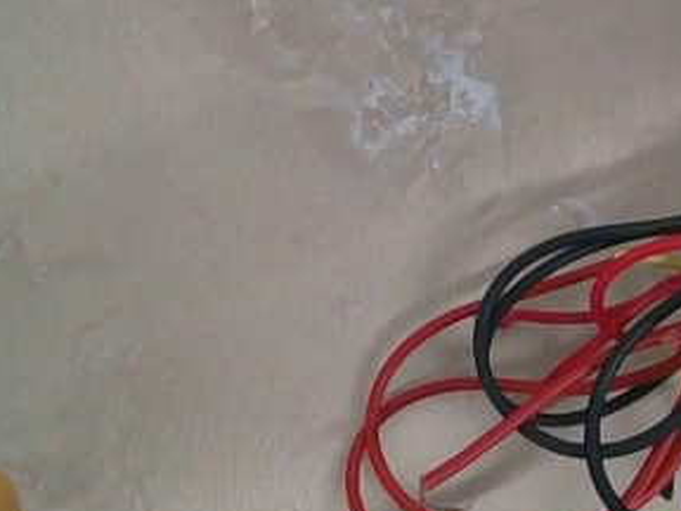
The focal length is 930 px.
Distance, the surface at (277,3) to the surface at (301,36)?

0.5 inches

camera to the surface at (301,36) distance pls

9.8 inches

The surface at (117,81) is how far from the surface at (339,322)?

3.4 inches

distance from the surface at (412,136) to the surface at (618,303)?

2.7 inches

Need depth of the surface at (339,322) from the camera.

9.1 inches

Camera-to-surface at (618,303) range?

9.2 inches

